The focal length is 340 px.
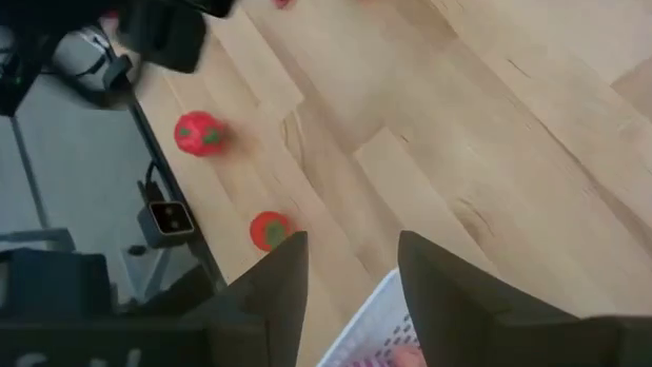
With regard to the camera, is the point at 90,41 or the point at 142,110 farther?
the point at 90,41

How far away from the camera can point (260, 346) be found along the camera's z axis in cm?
5.2

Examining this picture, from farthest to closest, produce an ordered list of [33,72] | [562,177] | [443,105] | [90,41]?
1. [33,72]
2. [90,41]
3. [443,105]
4. [562,177]

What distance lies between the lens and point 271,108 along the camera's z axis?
370 millimetres

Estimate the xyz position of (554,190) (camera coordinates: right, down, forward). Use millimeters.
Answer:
(169, 5, 250)

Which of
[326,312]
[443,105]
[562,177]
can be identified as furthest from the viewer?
[326,312]

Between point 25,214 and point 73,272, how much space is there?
4.867ft

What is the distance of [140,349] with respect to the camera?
35 mm

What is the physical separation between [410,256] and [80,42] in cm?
65.5

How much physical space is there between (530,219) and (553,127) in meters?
0.071

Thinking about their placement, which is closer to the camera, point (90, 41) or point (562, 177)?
point (562, 177)

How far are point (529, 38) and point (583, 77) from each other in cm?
4.9

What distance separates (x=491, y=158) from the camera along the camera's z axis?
0.270 metres

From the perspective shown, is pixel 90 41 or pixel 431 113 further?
pixel 90 41

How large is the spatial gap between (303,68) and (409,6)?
11.6cm

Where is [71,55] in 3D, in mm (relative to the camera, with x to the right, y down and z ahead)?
(-416, -209, 553)

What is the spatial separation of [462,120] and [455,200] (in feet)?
0.218

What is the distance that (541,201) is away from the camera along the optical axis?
9.96 inches

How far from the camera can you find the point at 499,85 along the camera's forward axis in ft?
0.888

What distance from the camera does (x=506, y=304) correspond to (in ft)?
0.202

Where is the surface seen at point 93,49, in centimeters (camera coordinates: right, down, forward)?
(-36.0, -20.8, 52.4)

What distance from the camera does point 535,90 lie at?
0.851 feet

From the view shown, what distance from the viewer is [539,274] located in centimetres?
25.1
